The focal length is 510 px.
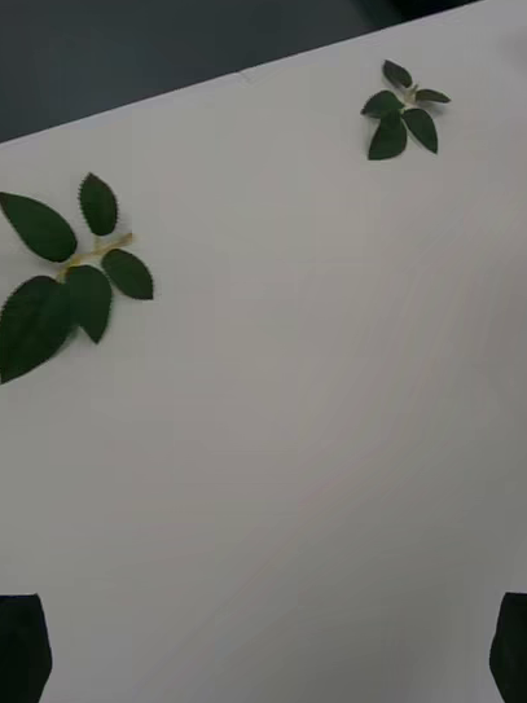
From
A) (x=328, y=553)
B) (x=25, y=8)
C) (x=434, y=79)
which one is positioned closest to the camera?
(x=328, y=553)

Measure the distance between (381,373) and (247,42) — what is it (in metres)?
1.66

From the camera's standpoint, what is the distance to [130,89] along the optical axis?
1.47 m

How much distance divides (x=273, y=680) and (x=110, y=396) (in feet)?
0.69

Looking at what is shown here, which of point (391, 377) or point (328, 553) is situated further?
point (391, 377)

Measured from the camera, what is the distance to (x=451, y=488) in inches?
16.08

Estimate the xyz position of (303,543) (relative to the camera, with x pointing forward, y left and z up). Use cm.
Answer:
(35.3, -2.8, -13.4)

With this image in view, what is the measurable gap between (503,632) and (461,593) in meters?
0.32

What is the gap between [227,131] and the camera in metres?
0.47

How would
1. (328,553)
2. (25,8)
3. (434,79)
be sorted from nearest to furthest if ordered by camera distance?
(328,553) < (434,79) < (25,8)

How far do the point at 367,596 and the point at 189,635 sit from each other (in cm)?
12.7

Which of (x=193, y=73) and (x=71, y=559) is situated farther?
(x=193, y=73)

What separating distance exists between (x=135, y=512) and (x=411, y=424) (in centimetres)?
22.9

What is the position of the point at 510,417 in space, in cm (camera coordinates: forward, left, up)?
(45.6, -22.6, -6.0)

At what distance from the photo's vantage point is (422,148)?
21.87 inches

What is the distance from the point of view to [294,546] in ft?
1.15

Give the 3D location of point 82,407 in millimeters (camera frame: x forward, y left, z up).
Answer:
(338, 120, -37)

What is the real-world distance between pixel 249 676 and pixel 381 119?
1.681 ft

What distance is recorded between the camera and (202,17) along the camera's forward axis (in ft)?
5.49

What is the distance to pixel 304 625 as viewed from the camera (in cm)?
33.3

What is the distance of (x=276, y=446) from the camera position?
14.69 inches

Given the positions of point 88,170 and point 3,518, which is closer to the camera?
point 3,518

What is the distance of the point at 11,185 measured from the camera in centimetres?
37.8
